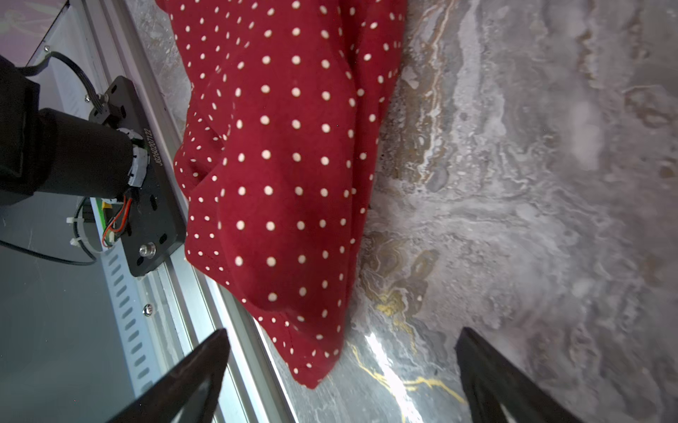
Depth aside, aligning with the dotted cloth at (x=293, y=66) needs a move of 0.021 m left and 0.093 m up.
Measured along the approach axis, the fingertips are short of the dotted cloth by 0.055 m.
